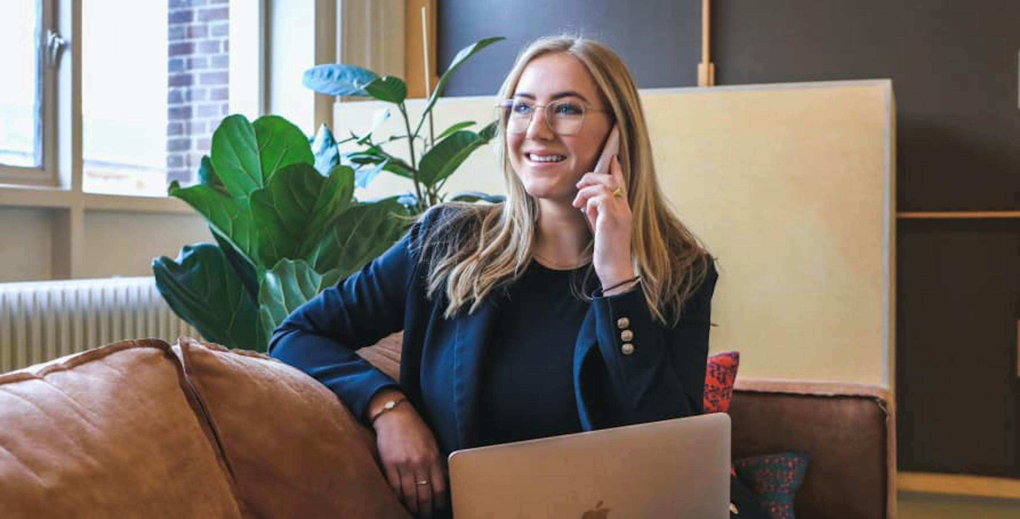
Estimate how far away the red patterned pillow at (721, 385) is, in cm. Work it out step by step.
Endpoints: (724, 351), (716, 412)
Real size ≈ 12.2 cm
Apparent size = √((724 − 716)² + (412 − 351)²) = 62 px
Focal length ≈ 980 px
Distance = focal length × real size / apparent size = 980 × 12.2 / 62 = 192.8 cm
